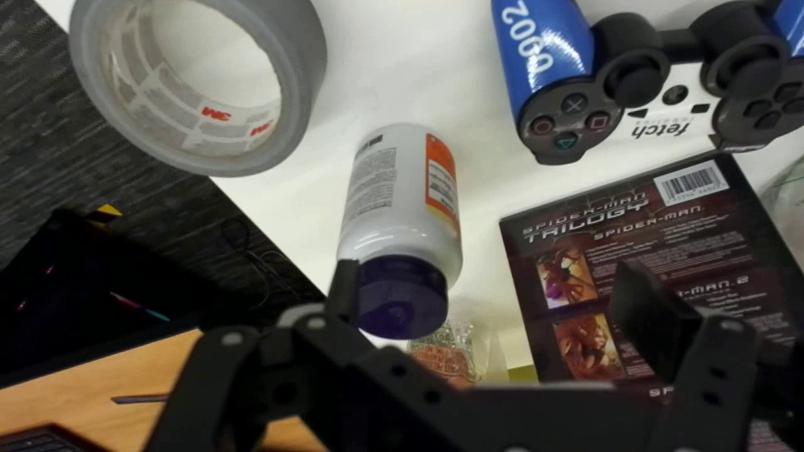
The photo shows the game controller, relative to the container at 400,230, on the right.
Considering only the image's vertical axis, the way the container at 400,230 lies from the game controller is down.
